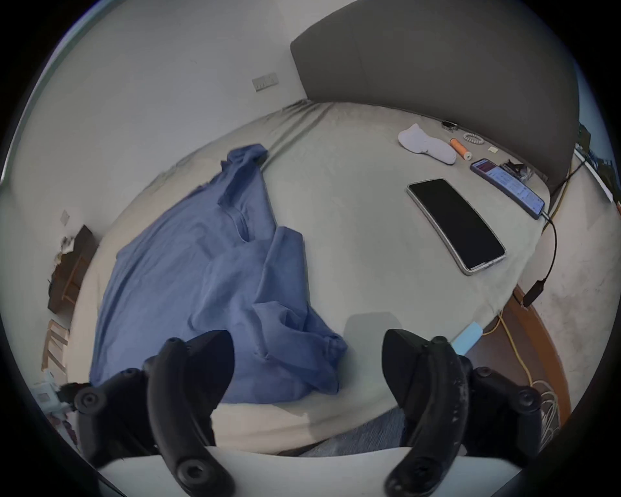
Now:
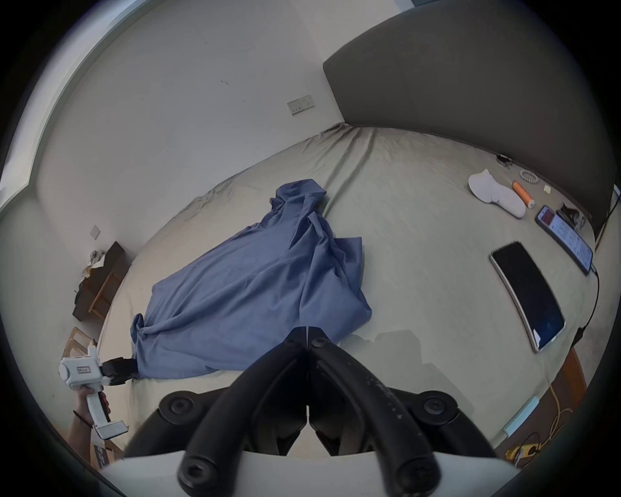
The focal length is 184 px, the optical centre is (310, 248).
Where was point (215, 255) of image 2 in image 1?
[170, 214]
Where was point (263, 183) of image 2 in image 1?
[221, 153]
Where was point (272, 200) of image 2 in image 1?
[222, 162]
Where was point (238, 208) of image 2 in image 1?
[195, 175]
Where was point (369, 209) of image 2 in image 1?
[301, 161]
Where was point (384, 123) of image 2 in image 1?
[341, 98]
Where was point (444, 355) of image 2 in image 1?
[347, 266]
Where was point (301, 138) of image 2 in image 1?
[264, 114]
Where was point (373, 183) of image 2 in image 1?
[312, 143]
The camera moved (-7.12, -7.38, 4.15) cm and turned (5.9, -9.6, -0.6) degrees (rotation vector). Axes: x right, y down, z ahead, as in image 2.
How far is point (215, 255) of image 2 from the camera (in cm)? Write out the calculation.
In image 1: (170, 214)
Lens distortion: too large to triangulate
Depth by eye ~ 45.6 cm
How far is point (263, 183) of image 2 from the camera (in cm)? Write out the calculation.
In image 1: (221, 153)
Lens distortion: too large to triangulate
Depth by eye ~ 73.3 cm
